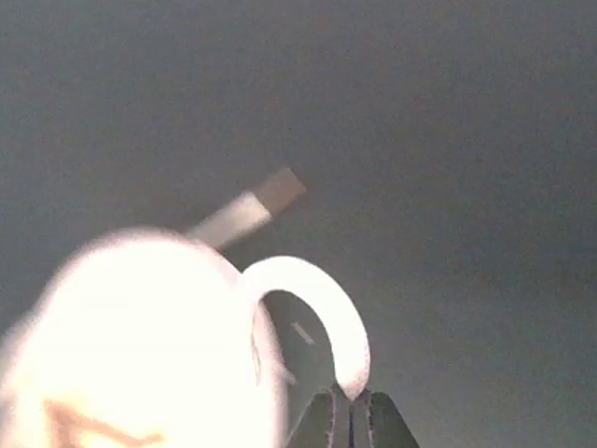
Which one's nearer, the surface at column 215, row 34 or the surface at column 322, row 351?
Answer: surface at column 322, row 351
I'm trying to tell which is farther from the camera, the surface at column 179, row 173 or the surface at column 327, row 436.
Answer: surface at column 179, row 173
depth from camera for the surface at column 28, row 106
Measure in cm.
Answer: 30.7
What distance is the surface at column 490, row 90 from the camera at, in cm?
Answer: 23.7
What depth would a depth sensor at the camera report for the surface at column 118, row 277, in cm?
Answer: 21.7
How long would a straight line from the surface at column 490, row 90 to the surface at column 118, row 277 be, in cm?
Answer: 16.6
